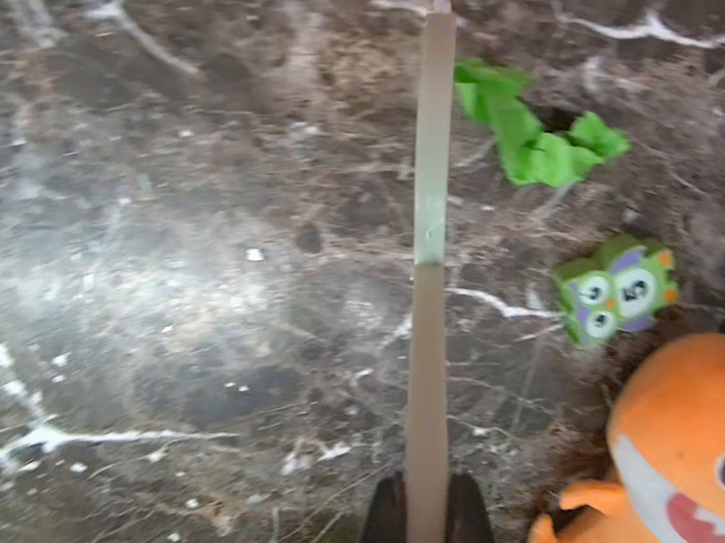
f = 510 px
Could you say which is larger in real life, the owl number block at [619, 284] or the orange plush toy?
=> orange plush toy
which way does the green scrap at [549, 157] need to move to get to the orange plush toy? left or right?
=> right
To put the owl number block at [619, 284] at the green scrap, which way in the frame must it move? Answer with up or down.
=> up
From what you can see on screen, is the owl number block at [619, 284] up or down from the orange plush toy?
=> up
